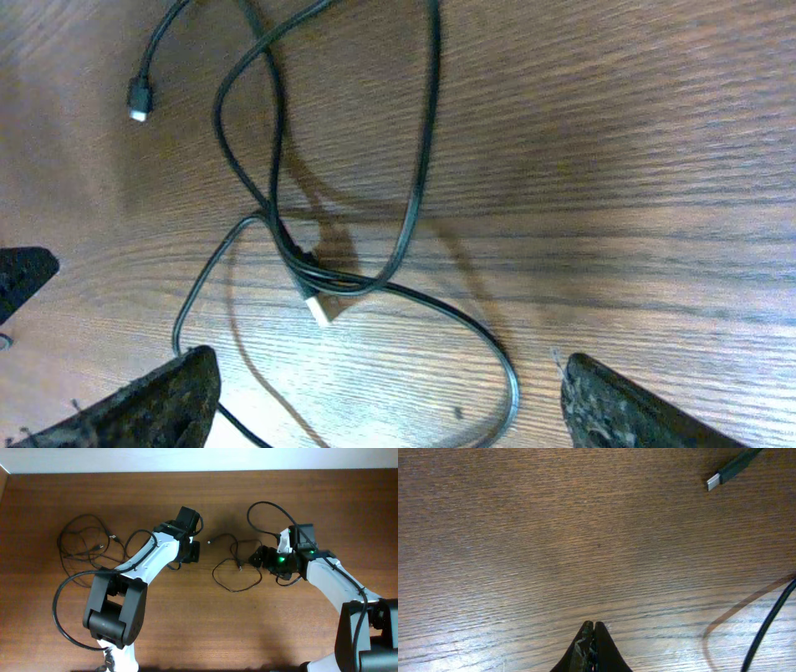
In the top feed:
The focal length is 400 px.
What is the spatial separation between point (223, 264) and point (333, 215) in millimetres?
79

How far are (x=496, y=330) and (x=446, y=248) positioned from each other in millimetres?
31

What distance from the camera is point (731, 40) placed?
89 mm

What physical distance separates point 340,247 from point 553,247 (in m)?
0.080

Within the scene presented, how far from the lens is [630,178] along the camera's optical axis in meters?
0.104

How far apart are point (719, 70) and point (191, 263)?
23.0cm

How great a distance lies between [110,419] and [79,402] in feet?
1.320

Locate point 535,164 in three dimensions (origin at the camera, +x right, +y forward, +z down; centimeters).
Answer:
(4.1, 11.6, -1.7)

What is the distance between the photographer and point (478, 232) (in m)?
0.129

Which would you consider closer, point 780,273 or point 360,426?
point 780,273

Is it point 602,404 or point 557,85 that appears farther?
point 557,85

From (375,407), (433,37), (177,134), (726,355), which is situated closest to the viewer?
(726,355)

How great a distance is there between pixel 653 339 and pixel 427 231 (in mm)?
72

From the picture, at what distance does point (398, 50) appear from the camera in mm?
132

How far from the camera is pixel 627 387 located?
0.241ft

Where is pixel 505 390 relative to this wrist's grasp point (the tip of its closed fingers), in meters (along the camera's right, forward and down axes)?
(0.037, 0.040, 0.021)

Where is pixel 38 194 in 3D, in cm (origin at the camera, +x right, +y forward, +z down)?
(-27.7, 31.2, -2.2)

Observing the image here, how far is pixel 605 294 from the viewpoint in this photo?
0.113 meters

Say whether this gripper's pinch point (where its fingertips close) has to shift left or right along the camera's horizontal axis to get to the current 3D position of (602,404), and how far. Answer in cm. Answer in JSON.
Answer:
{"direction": "right", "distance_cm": 4.1}

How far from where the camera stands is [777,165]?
8.9 cm

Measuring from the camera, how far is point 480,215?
128 mm

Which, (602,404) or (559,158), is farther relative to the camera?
(559,158)

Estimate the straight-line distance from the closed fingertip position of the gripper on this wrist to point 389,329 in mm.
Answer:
61

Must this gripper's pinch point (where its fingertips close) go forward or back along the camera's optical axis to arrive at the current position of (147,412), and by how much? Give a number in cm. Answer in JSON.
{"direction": "back", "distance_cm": 2.6}

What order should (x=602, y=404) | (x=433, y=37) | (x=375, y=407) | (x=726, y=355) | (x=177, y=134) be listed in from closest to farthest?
(x=602, y=404)
(x=726, y=355)
(x=433, y=37)
(x=375, y=407)
(x=177, y=134)

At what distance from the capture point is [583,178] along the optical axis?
110 millimetres

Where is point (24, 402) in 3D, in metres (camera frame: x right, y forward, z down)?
(-0.414, 0.448, 0.200)
